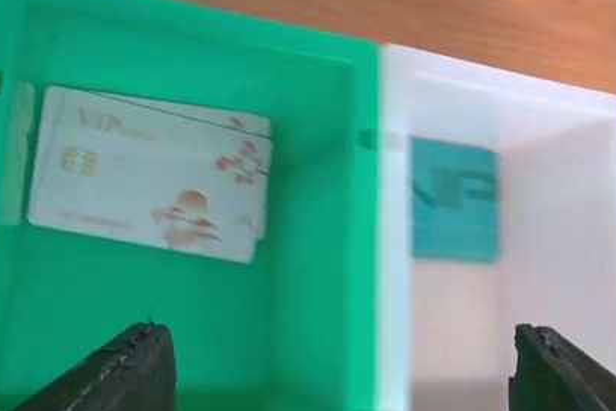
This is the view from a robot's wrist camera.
Relative to where the hand is now, is the green bin at column 274, row 333 left or right?
A. left
B. right
=> A. left
right shift needed to reach the pale VIP card at column 126, row 171?
A. No
B. Yes
=> A. No
How far is the pale VIP card at column 126, row 171 in front of your fingers, counting only the gripper's forward direction?
A. 133 millimeters
B. 92 millimeters
=> A. 133 millimeters
